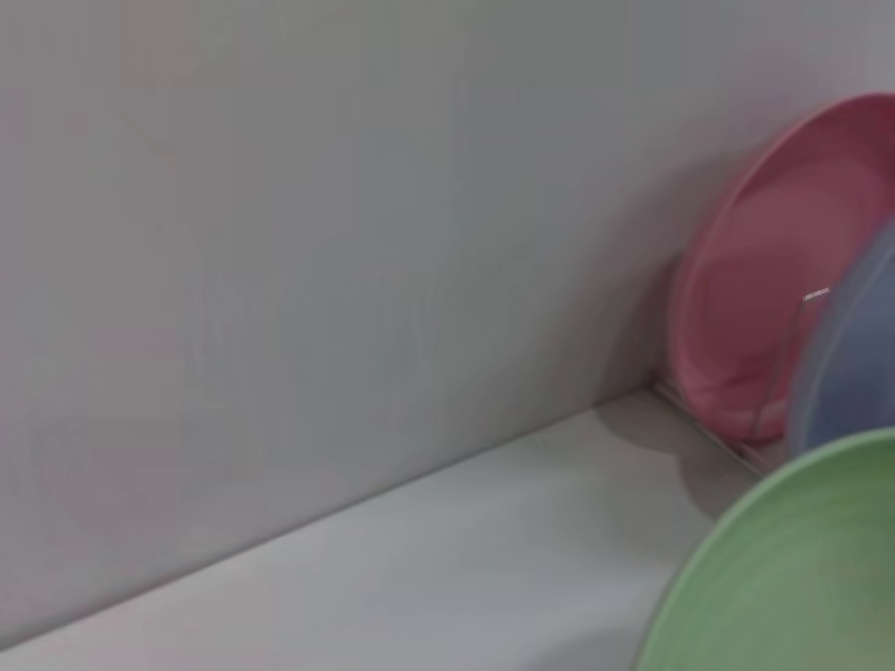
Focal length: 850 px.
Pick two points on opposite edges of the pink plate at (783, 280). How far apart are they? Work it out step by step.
Real size: about 18.0 cm
Edges: (697, 418), (858, 97)
Size in the image = sqrt((858 - 697)^2 + (418 - 97)^2) = 359 px
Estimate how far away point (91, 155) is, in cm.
29.0
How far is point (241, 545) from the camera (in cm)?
44.0
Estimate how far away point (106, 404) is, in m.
0.348
